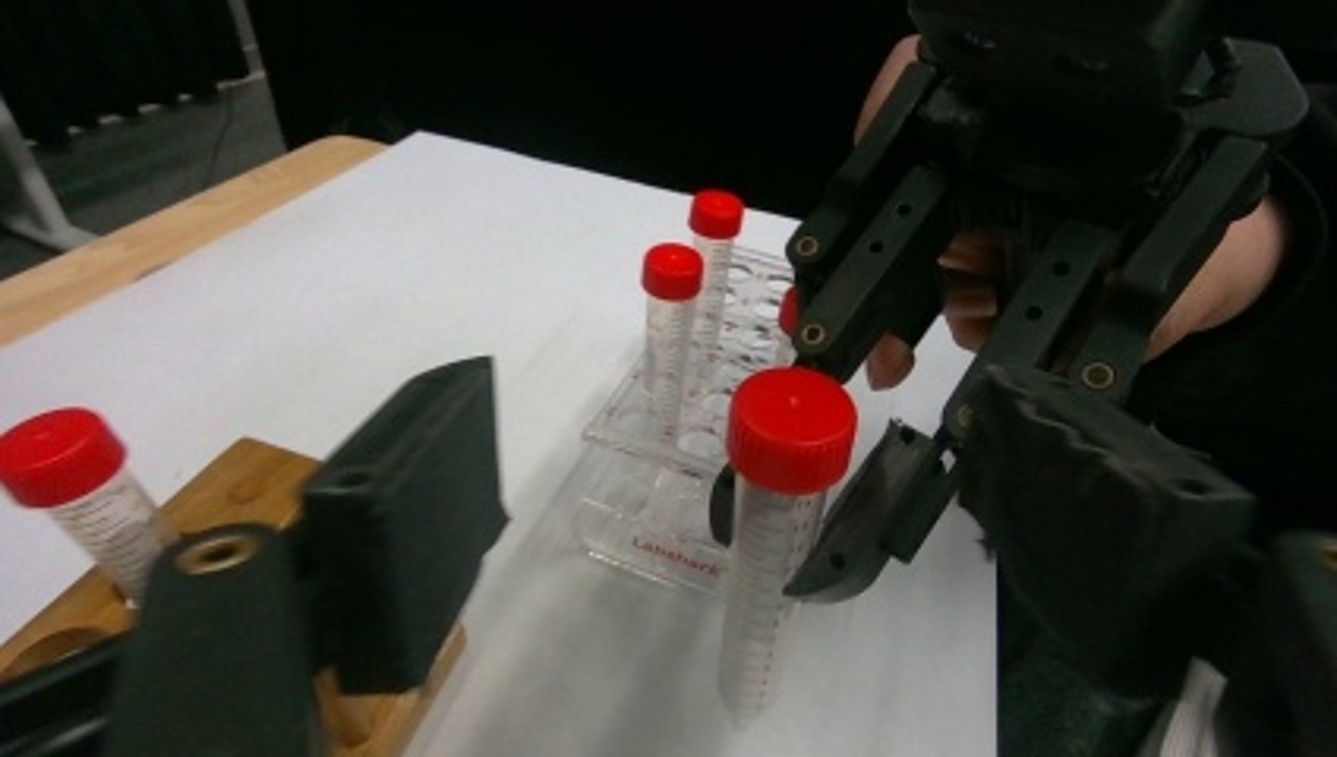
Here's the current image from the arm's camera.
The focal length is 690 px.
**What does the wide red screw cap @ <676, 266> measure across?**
roughly 1.9 centimetres

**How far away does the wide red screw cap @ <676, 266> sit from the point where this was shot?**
roughly 23.1 centimetres

